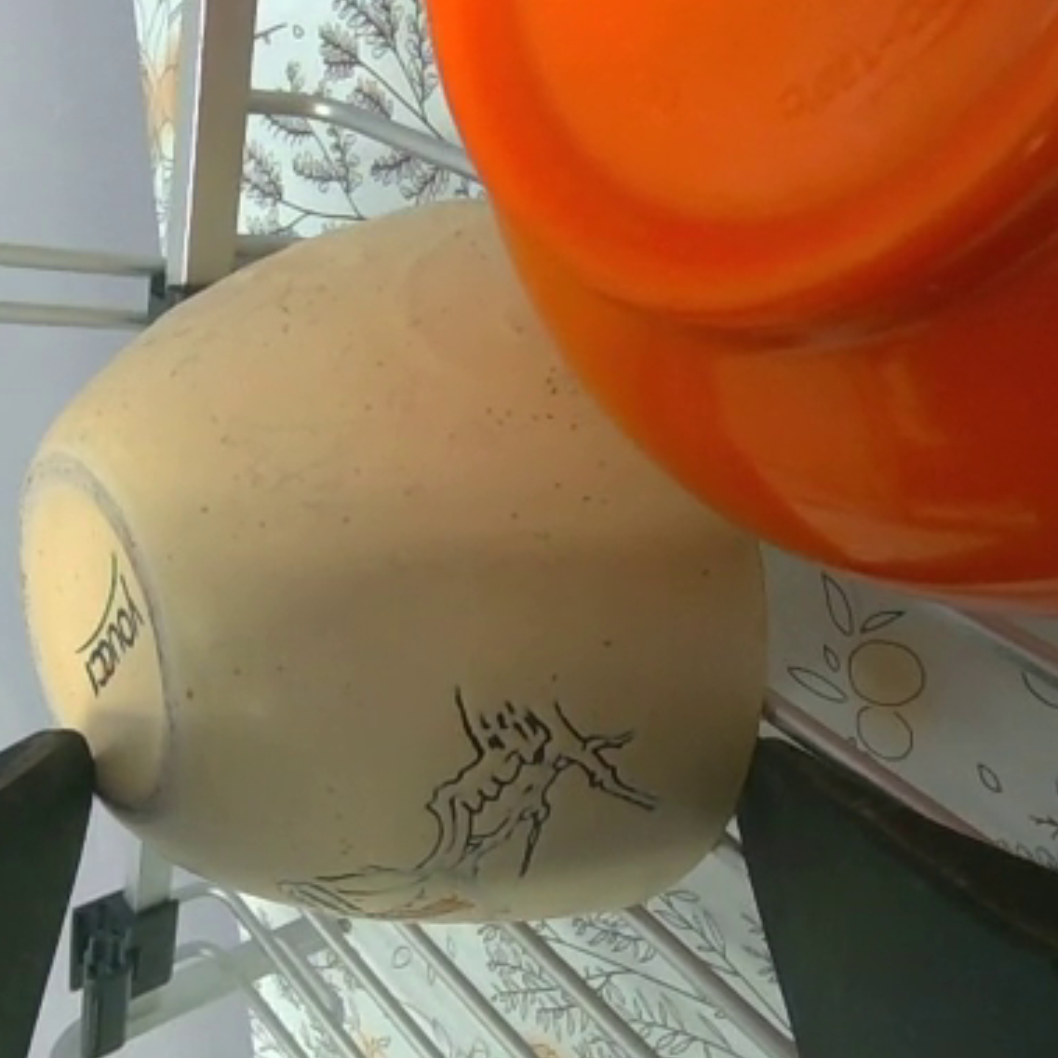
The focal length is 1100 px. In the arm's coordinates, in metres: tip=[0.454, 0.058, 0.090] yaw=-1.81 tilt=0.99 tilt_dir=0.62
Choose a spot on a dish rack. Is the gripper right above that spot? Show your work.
Dish rack: at (143, 981)
Where the gripper would land: (411, 759)
Gap right in the image ≈ -0.110 m
Gap up in the image ≈ -0.098 m
Image right, in the arm's axes = (cos(yaw), sin(yaw)) = (cos(-1.81), sin(-1.81)) = (-0.237, -0.972)
Image up, in the arm's axes = (-sin(yaw), cos(yaw)) = (0.972, -0.237)
Move = gap right · image right + gap up · image up = -0.110 · (-0.237, -0.972) + (-0.098) · (0.972, -0.237) = (-0.069, 0.130) m
Target = tip + move = (0.454, 0.058) + (-0.069, 0.130) = (0.385, 0.188) m
Distance to move = √((-0.069)² + 0.130²) = 0.147 m
Lined up (within 0.02 m)? 0.147 ≥ 0.02, so no
